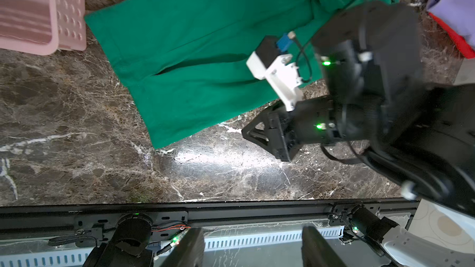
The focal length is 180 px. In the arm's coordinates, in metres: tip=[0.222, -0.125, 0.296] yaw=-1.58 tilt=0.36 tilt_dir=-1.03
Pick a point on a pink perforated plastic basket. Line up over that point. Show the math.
Pink perforated plastic basket: at (70, 18)
Where the gripper would land: (207, 122)
Gap right in the picture: about -0.166 m
Gap up in the picture: about 0.149 m
Picture right, in the arm's axes = (cos(yaw), sin(yaw)) = (cos(-1.58), sin(-1.58)) = (-0.009, -1.000)
Picture up, in the arm's axes = (-sin(yaw), cos(yaw)) = (1.000, -0.009)
Move = gap right * picture right + gap up * picture up = -0.166 * (-0.009, -1.000) + 0.149 * (1.000, -0.009) = (0.150, 0.165) m
Target = tip + move = (0.222, -0.125) + (0.150, 0.165) = (0.372, 0.040) m
Distance to move = sqrt(0.150^2 + 0.165^2) = 0.223 m
Lined up before moving (within 0.02 m)? 0.223 >= 0.02, so no
